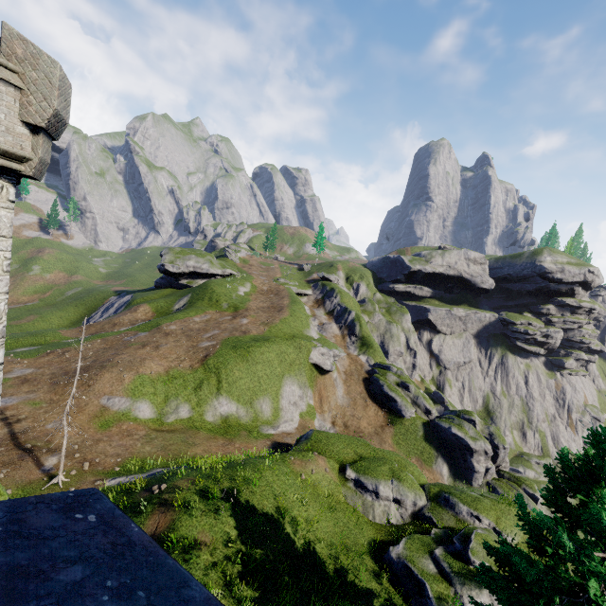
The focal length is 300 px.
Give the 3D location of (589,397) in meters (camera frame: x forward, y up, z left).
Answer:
(65.00, -20.21, -61.45)

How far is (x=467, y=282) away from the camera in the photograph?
66125mm

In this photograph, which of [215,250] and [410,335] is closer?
[410,335]

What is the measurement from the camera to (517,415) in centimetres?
6031

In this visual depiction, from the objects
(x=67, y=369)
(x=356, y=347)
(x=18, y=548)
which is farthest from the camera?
(x=356, y=347)

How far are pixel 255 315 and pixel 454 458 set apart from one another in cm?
2805

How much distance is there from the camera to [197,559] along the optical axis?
474 inches

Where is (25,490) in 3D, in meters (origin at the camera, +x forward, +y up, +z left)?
(15.22, -9.44, 13.96)

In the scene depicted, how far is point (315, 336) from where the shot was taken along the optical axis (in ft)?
143

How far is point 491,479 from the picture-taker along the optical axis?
3009 cm

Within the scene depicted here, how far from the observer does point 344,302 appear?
5438 cm

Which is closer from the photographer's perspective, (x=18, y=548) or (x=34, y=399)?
(x=18, y=548)

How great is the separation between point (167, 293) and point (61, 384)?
95.8 ft

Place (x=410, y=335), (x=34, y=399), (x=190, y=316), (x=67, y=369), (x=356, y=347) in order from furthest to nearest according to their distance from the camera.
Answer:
(x=410, y=335)
(x=356, y=347)
(x=190, y=316)
(x=67, y=369)
(x=34, y=399)

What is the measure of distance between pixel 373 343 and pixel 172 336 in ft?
89.6

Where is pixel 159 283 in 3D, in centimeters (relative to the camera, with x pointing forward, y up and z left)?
(5762, 369, 2728)

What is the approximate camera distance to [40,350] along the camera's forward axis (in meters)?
30.1

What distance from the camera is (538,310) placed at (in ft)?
214

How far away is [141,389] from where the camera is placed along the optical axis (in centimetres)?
2523

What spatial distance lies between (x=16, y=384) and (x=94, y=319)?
1256 inches

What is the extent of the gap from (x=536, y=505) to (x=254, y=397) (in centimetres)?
2837

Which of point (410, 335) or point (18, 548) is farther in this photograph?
point (410, 335)

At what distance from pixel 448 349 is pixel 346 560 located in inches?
2235
